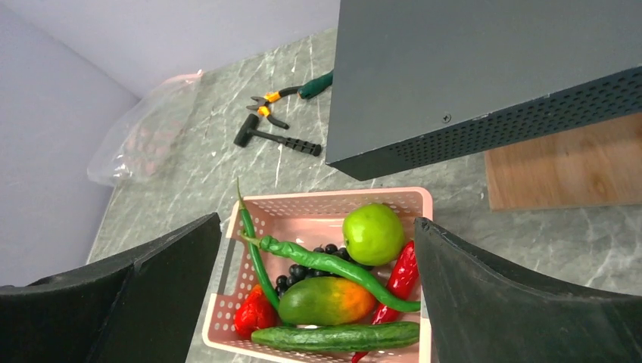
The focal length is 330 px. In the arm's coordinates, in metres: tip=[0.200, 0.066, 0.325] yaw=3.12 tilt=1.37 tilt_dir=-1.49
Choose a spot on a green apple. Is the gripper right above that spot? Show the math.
Green apple: pixel (373, 227)
Where the gripper would land: (439, 301)
Error right in the picture ≈ -0.053 m
Error up in the picture ≈ 0.078 m
Picture right, in the arm's axes = (cos(yaw), sin(yaw)) = (cos(3.12), sin(3.12)) = (-1.000, 0.022)
Picture up, in the arm's axes = (-sin(yaw), cos(yaw)) = (-0.022, -1.000)
Move = error right × picture right + error up × picture up = -0.053 × (-1.000, 0.022) + 0.078 × (-0.022, -1.000) = (0.051, -0.079) m
Target = tip + move = (0.200, 0.066) + (0.051, -0.079) = (0.251, -0.013) m
Length of the move = √(0.051² + (-0.079)²) = 0.094 m
Lined up (within 0.02 m)? 0.094 ≥ 0.02, so no
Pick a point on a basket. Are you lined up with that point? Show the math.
Basket: pixel (301, 217)
Where the gripper would land: (439, 301)
Error right in the picture ≈ -0.196 m
Error up in the picture ≈ 0.138 m
Picture right, in the arm's axes = (cos(yaw), sin(yaw)) = (cos(3.12), sin(3.12)) = (-1.000, 0.022)
Picture up, in the arm's axes = (-sin(yaw), cos(yaw)) = (-0.022, -1.000)
Move = error right × picture right + error up × picture up = -0.196 × (-1.000, 0.022) + 0.138 × (-0.022, -1.000) = (0.193, -0.142) m
Target = tip + move = (0.200, 0.066) + (0.193, -0.142) = (0.393, -0.076) m
Length of the move = √(0.193² + (-0.142)²) = 0.240 m
Lined up (within 0.02 m)? 0.240 ≥ 0.02, so no
